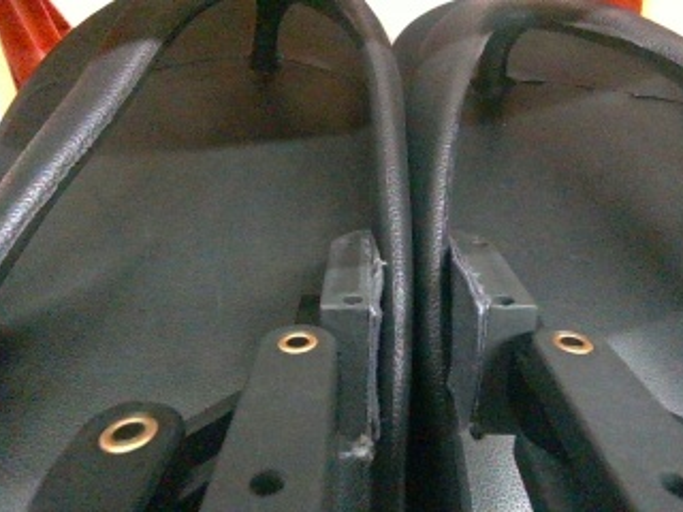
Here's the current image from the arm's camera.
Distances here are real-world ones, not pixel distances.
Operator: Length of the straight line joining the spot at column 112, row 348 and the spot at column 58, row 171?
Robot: 2 inches.
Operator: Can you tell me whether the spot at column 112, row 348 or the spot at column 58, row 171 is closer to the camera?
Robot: The spot at column 58, row 171.
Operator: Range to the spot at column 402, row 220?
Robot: 4 inches.
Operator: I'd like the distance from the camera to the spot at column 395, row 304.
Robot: 4 inches.
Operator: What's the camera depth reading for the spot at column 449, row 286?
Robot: 4 inches.
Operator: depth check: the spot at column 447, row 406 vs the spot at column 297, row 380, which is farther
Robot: The spot at column 447, row 406.
